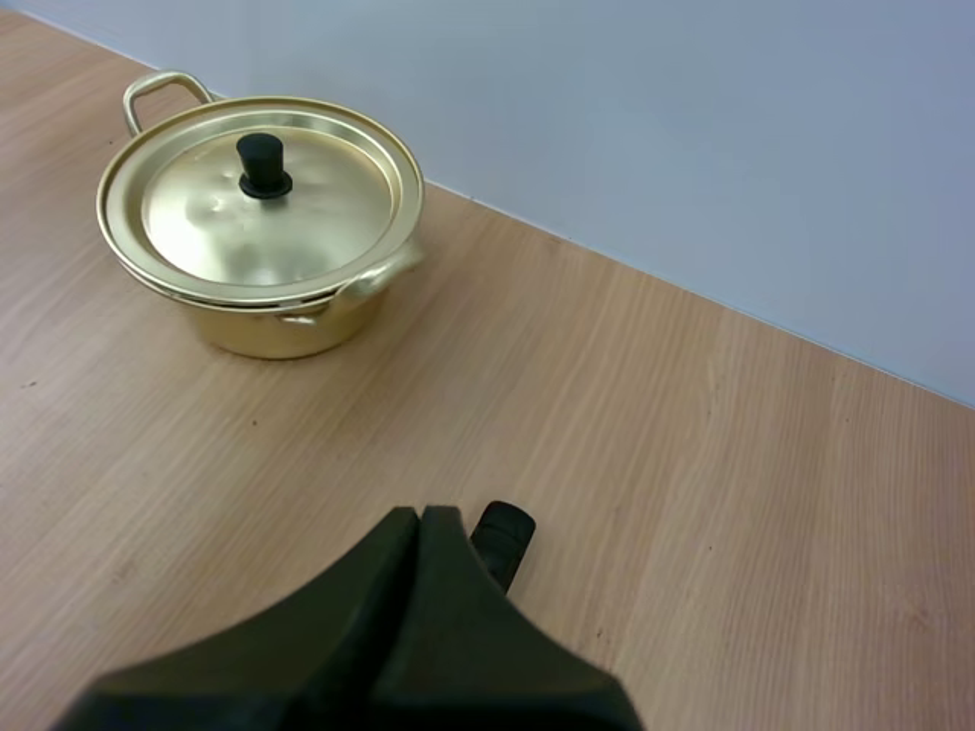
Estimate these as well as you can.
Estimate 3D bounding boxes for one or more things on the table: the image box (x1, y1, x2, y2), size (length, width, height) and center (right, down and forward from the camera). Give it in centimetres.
1. gold pot with lid: [98, 72, 424, 359]; [16.5, 15.9, 10.0]; [-12.4, -8.2, 34.3] cm

